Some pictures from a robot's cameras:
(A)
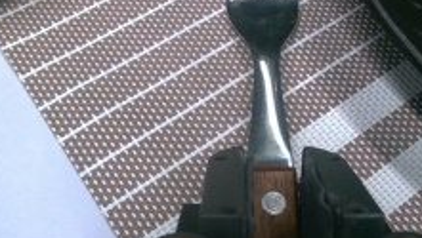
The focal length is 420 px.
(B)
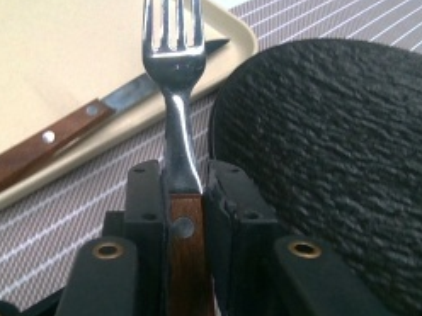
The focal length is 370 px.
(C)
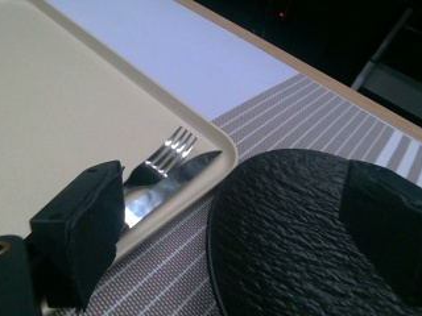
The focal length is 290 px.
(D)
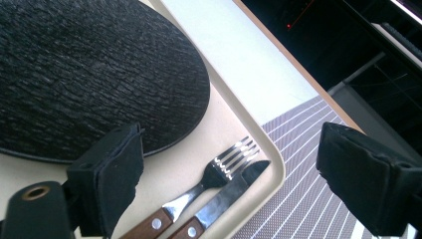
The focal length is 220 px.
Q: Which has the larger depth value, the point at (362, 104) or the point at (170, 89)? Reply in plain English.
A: the point at (362, 104)
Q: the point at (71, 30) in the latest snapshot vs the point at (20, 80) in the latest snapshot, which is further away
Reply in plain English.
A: The point at (71, 30) in the latest snapshot is further.
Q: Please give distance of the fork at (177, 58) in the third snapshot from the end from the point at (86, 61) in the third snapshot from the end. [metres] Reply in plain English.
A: Around 0.116 meters, point to point.
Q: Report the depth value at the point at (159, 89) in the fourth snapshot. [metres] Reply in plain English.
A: Estimated at 0.196 meters.
